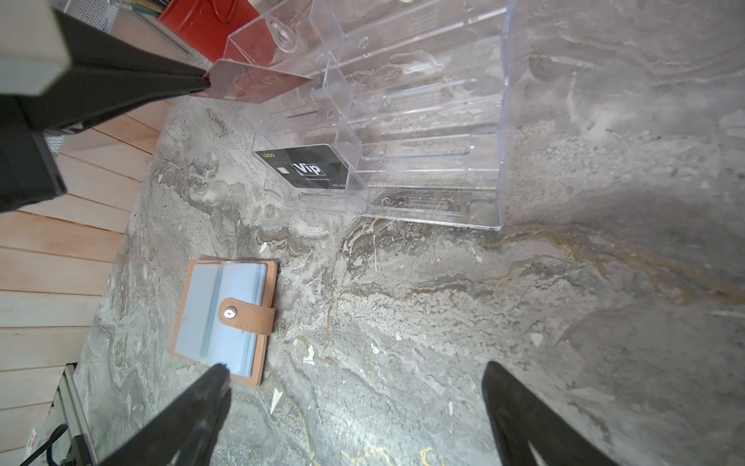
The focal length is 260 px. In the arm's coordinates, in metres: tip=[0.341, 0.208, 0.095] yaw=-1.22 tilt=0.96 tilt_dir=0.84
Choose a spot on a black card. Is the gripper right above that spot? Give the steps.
Black card: pixel (309, 166)
Where the gripper would land: (434, 359)
Error right in the image ~ -0.081 m
Error up in the image ~ 0.135 m
Image right, in the arm's axes = (cos(yaw), sin(yaw)) = (cos(-1.22), sin(-1.22)) = (0.344, -0.939)
Image up, in the arm's axes = (-sin(yaw), cos(yaw)) = (0.939, 0.344)
Move = error right * image right + error up * image up = -0.081 * (0.344, -0.939) + 0.135 * (0.939, 0.344) = (0.099, 0.122) m
Target = tip + move = (0.341, 0.208) + (0.099, 0.122) = (0.440, 0.330) m
Distance to move = sqrt(0.099**2 + 0.122**2) = 0.157 m
Lined up (within 0.02 m)? 0.157 >= 0.02, so no
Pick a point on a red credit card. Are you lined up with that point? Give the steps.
Red credit card: pixel (239, 81)
Where the gripper would land: (434, 359)
Error right in the image ~ -0.076 m
Error up in the image ~ 0.155 m
Image right, in the arm's axes = (cos(yaw), sin(yaw)) = (cos(-1.22), sin(-1.22)) = (0.344, -0.939)
Image up, in the arm's axes = (-sin(yaw), cos(yaw)) = (0.939, 0.344)
Move = error right * image right + error up * image up = -0.076 * (0.344, -0.939) + 0.155 * (0.939, 0.344) = (0.119, 0.125) m
Target = tip + move = (0.341, 0.208) + (0.119, 0.125) = (0.460, 0.333) m
Distance to move = sqrt(0.119**2 + 0.125**2) = 0.173 m
Lined up (within 0.02 m)? 0.173 >= 0.02, so no
